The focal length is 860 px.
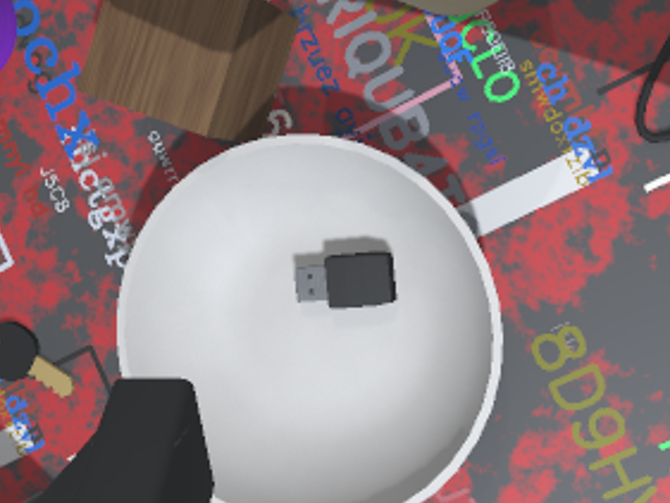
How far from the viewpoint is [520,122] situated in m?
0.29

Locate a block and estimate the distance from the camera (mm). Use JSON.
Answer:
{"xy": [187, 51], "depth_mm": 272}

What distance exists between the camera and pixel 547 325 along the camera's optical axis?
293mm

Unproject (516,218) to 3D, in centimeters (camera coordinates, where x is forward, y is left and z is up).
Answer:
(29.4, -6.3, 1.2)

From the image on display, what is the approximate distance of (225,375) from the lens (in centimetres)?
31.9

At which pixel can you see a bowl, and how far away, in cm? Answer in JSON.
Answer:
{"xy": [313, 370], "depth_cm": 31.3}

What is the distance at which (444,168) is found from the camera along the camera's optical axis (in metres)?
0.30

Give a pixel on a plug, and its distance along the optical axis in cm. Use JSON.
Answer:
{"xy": [349, 280], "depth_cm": 29.6}

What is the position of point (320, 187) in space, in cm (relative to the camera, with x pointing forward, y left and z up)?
(30.0, 0.5, 2.2)

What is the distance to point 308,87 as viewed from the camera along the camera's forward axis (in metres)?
0.31

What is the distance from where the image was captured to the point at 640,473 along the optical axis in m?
0.29

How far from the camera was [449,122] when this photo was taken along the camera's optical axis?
0.977 feet

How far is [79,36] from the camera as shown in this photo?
334mm

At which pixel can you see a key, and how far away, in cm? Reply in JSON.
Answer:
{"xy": [22, 358], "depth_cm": 34.6}
